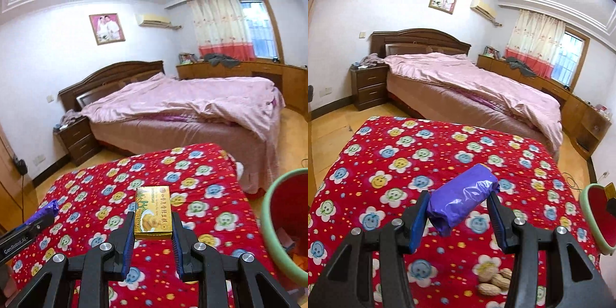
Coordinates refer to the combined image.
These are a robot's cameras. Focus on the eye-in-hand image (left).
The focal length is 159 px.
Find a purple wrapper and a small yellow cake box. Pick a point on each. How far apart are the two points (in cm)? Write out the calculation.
Purple wrapper: at (46, 210), depth ≈ 19.4 cm
Small yellow cake box: at (153, 213), depth ≈ 11.1 cm
Difference in the image plane ≈ 16.3 cm
Depth difference = 19.4 - 11.1 = 8.3 cm
Straight-line distance = √(difference in the image plane² + depth difference²) = √(16.3² + 8.3²) = 18.3 cm
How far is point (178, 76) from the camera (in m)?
3.084
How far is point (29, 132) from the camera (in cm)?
151.5
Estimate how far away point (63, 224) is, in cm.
31.9
